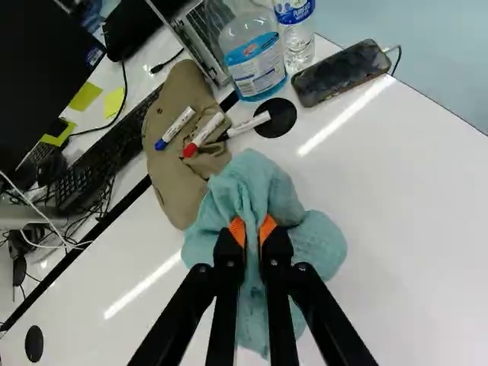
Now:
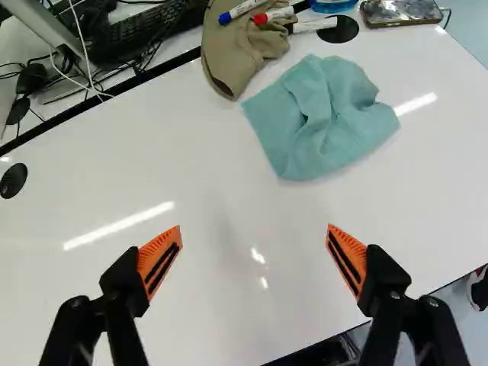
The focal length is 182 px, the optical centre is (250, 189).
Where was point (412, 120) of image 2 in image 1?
[381, 222]
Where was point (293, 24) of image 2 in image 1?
[227, 131]
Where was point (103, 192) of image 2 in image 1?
[104, 355]
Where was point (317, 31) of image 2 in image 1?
[254, 128]
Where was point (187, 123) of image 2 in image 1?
[156, 266]
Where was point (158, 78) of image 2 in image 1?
[121, 216]
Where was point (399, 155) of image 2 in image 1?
[378, 273]
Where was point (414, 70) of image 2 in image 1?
[370, 151]
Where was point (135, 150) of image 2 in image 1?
[119, 305]
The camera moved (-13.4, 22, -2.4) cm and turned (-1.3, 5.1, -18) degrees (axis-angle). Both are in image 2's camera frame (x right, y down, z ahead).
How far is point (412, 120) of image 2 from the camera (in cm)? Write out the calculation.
Same point in image 1: (381, 222)
Lens distortion: small
With the camera's turn undone = (381, 222) rotated by (1.3, -5.1, 18) degrees = (343, 250)
Disparity in y = 250 - 120 = 130 px
Pixels from centre = 250 - 189 = 61 px
Depth = (focal length · move down - pixels from centre · move ahead) / disparity = (182 · 22 - 61 · (-2.4)) / 130 = (4004 - (-146.4)) / 130 = 4150.4 / 130 = 31.9 cm
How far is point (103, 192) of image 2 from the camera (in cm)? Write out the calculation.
Same point in image 1: (104, 355)
Lens distortion: too large to triangulate
Depth ≈ 36.7 cm
